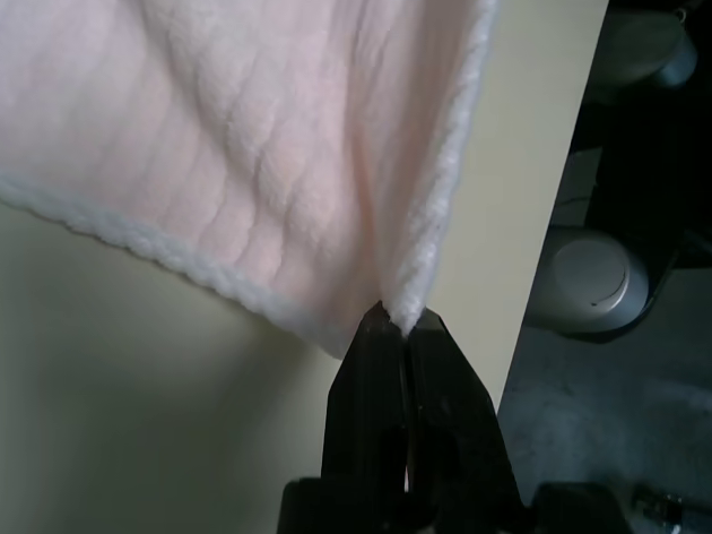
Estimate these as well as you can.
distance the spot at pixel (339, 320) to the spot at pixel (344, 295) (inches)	0.3
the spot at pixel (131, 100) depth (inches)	5.3
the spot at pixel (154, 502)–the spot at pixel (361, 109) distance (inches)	5.4
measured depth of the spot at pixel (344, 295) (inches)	5.5
